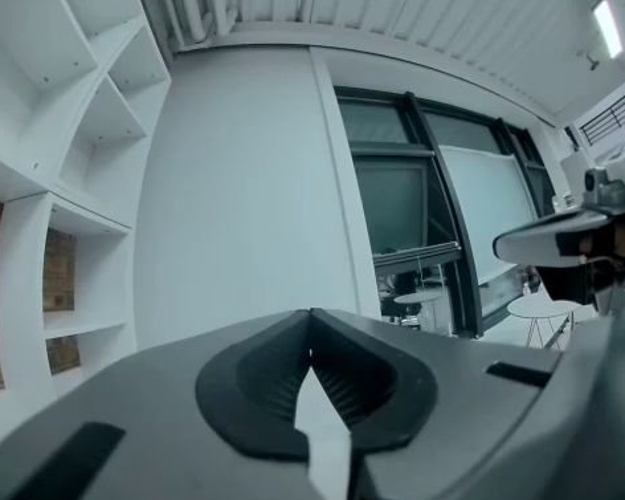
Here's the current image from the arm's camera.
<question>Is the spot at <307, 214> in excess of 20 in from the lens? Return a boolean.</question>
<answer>True</answer>
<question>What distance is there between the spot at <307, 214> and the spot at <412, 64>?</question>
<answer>66.0 in.</answer>
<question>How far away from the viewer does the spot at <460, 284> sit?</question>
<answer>51.1 in.</answer>
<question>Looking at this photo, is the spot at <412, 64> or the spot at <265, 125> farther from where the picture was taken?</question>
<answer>The spot at <412, 64>.</answer>
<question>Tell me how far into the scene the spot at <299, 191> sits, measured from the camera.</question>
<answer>33.8 in.</answer>
